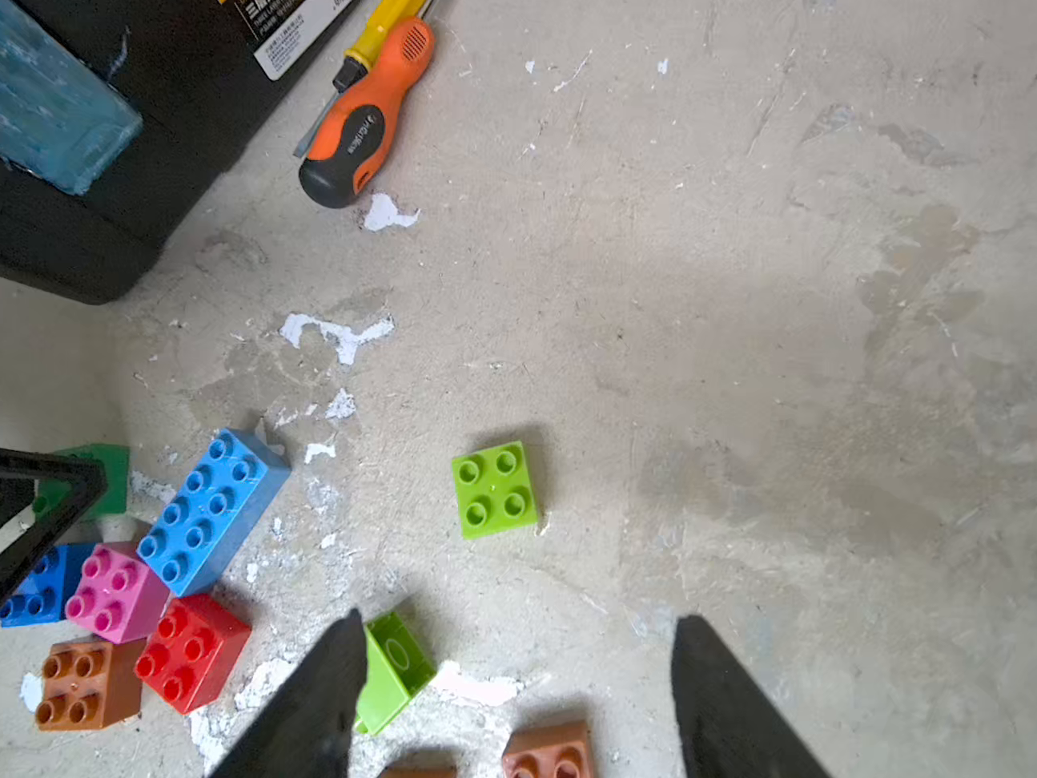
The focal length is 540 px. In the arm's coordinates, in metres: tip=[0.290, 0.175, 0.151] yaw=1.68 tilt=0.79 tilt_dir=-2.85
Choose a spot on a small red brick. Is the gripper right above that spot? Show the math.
Small red brick: at (191, 650)
Spot straight below the gripper: (573, 580)
Error right in the image ≈ -0.160 m
Error up in the image ≈ -0.028 m
Image right, in the arm's axes = (cos(yaw), sin(yaw)) = (cos(1.68), sin(1.68)) = (-0.109, 0.994)
Image up, in the arm's axes = (-sin(yaw), cos(yaw)) = (-0.994, -0.109)
Move = error right × image right + error up × image up = -0.160 × (-0.109, 0.994) + (-0.028) × (-0.994, -0.109) = (0.045, -0.156) m
Target = tip + move = (0.290, 0.175) + (0.045, -0.156) = (0.335, 0.019) m
Length of the move = √(0.045² + (-0.156)²) = 0.162 m
Lined up (within 0.02 m)? 0.162 ≥ 0.02, so no
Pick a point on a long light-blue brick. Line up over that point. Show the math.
Long light-blue brick: at (212, 508)
Spot straight below the gripper: (573, 580)
Error right in the image ≈ -0.158 m
Error up in the image ≈ 0.025 m
Image right, in the arm's axes = (cos(yaw), sin(yaw)) = (cos(1.68), sin(1.68)) = (-0.109, 0.994)
Image up, in the arm's axes = (-sin(yaw), cos(yaw)) = (-0.994, -0.109)
Move = error right × image right + error up × image up = -0.158 × (-0.109, 0.994) + 0.025 × (-0.994, -0.109) = (-0.008, -0.160) m
Target = tip + move = (0.290, 0.175) + (-0.008, -0.160) = (0.282, 0.015) m
Length of the move = √((-0.008)² + (-0.160)²) = 0.160 m
Lined up before the move (within 0.02 m)? 0.160 ≥ 0.02, so no
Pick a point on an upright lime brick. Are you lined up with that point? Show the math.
Upright lime brick: at (494, 488)
Spot straight below the gripper: (573, 580)
Error right in the image ≈ -0.032 m
Error up in the image ≈ 0.034 m
Image right, in the arm's axes = (cos(yaw), sin(yaw)) = (cos(1.68), sin(1.68)) = (-0.109, 0.994)
Image up, in the arm's axes = (-sin(yaw), cos(yaw)) = (-0.994, -0.109)
Move = error right × image right + error up × image up = -0.032 × (-0.109, 0.994) + 0.034 × (-0.994, -0.109) = (-0.030, -0.036) m
Target = tip + move = (0.290, 0.175) + (-0.030, -0.036) = (0.260, 0.139) m
Length of the move = √((-0.030)² + (-0.036)²) = 0.047 m
Lined up (within 0.02 m)? 0.047 ≥ 0.02, so no
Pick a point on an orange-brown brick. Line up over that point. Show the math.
Orange-brown brick: at (84, 687)
Spot straight below the gripper: (573, 580)
Error right in the image ≈ -0.210 m
Error up in the image ≈ -0.043 m
Image right, in the arm's axes = (cos(yaw), sin(yaw)) = (cos(1.68), sin(1.68)) = (-0.109, 0.994)
Image up, in the arm's axes = (-sin(yaw), cos(yaw)) = (-0.994, -0.109)
Move = error right × image right + error up × image up = -0.210 × (-0.109, 0.994) + (-0.043) × (-0.994, -0.109) = (0.066, -0.204) m
Target = tip + move = (0.290, 0.175) + (0.066, -0.204) = (0.356, -0.029) m
Length of the move = √(0.066² + (-0.204)²) = 0.214 m
Lined up before the move (within 0.02 m)? 0.214 ≥ 0.02, so no
